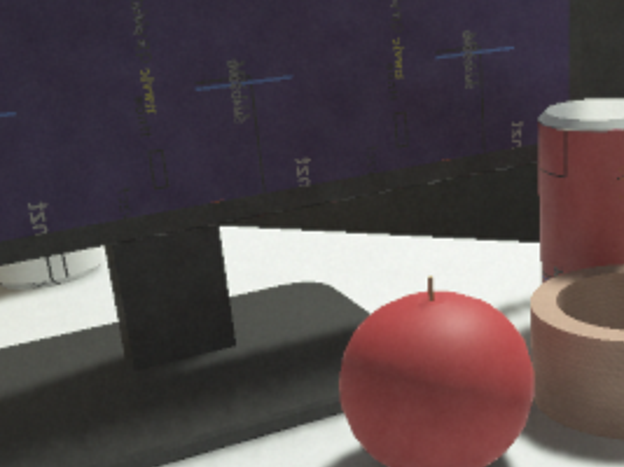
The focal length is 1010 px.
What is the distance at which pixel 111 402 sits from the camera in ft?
1.656

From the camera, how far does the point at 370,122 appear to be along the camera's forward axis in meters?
0.545

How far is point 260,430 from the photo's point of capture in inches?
18.56

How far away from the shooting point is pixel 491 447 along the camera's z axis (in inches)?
15.49

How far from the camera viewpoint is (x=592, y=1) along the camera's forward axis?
2.848 feet

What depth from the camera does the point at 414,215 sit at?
100.5 centimetres

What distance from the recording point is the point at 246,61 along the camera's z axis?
0.512 metres

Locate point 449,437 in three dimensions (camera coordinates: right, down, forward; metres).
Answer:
(0.053, 0.079, 0.385)

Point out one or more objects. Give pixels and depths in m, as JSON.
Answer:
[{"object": "monitor", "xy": [113, 47], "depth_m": 0.488}, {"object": "can", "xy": [599, 185], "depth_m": 0.506}]

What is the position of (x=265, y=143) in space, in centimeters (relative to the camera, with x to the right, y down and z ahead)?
(-2.3, -4.5, 52.6)

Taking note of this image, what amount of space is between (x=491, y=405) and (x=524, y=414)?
2.4cm

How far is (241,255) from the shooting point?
2.438ft
